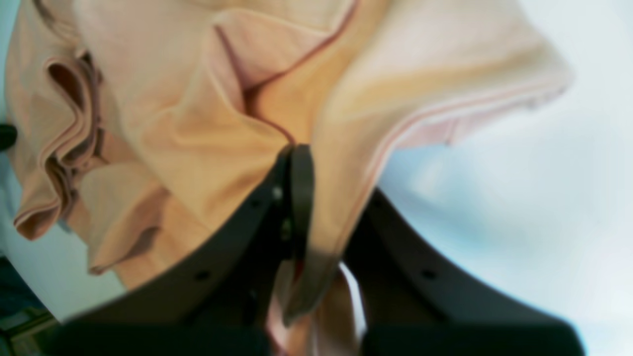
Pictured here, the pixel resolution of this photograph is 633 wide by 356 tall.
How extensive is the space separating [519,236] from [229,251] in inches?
4.98

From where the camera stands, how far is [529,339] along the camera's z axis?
38mm

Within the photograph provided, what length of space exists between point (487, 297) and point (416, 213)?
0.286 feet

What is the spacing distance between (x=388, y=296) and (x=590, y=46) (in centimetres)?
12.3

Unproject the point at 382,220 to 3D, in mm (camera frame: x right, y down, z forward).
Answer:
(19, 12, 77)

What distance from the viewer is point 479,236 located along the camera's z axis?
5.04 inches

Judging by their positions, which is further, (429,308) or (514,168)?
(514,168)

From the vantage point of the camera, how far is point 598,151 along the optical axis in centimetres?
10.6

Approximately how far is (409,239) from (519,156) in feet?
0.28

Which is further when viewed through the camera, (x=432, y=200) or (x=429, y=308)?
(x=432, y=200)

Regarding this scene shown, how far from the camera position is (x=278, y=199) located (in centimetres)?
8.7

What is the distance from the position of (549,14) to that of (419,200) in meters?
0.09

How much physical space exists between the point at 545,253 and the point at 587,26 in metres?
0.09

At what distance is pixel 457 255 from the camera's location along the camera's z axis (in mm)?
133

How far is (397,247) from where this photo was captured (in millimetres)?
66

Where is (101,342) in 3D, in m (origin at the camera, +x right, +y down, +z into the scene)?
(-0.031, 0.023, 0.038)

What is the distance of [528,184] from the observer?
0.385 feet

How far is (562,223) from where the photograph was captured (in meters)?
0.12

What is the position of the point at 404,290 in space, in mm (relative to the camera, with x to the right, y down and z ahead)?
(19, 25, 59)

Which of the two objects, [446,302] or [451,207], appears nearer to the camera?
[446,302]

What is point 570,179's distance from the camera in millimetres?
111
